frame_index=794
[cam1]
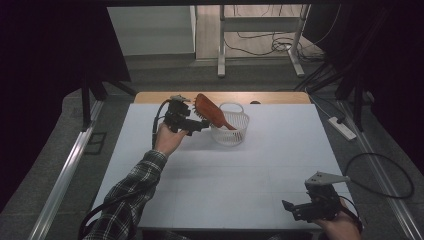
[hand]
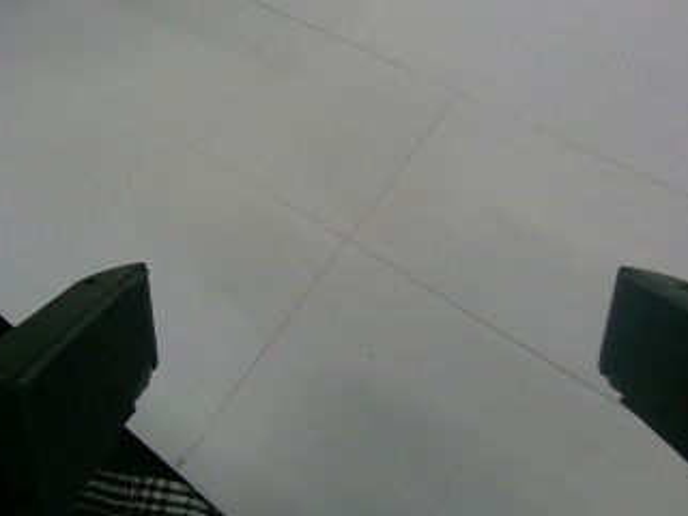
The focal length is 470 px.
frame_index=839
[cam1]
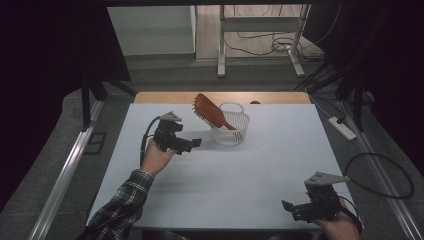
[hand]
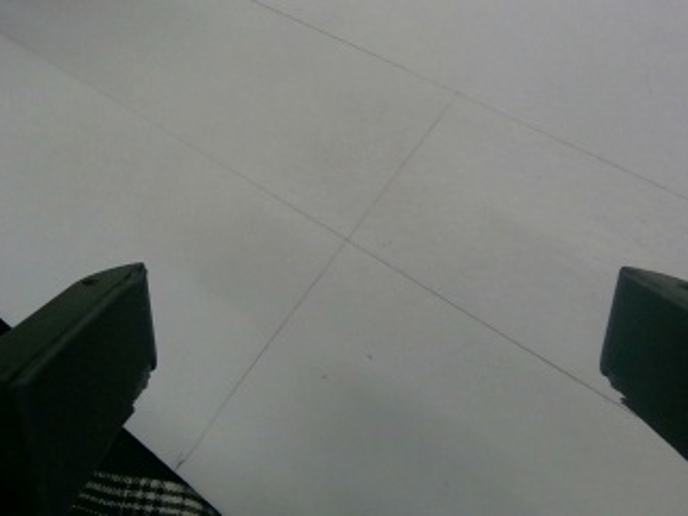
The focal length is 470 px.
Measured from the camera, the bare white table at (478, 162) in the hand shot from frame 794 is 21.0 centimeters away.
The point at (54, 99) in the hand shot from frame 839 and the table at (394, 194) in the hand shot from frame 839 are 18.4 centimeters apart.
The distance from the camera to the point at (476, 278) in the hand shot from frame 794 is 18.9 centimeters.
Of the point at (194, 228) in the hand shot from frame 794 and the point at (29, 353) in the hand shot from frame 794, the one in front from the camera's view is the point at (29, 353) in the hand shot from frame 794.
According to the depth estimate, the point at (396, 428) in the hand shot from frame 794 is 16.9 centimeters from the camera.
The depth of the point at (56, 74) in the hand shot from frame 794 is 24.7 centimeters.
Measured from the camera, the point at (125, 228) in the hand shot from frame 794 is 20.8 centimeters away.
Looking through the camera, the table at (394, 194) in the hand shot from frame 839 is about 20.6 centimeters away.
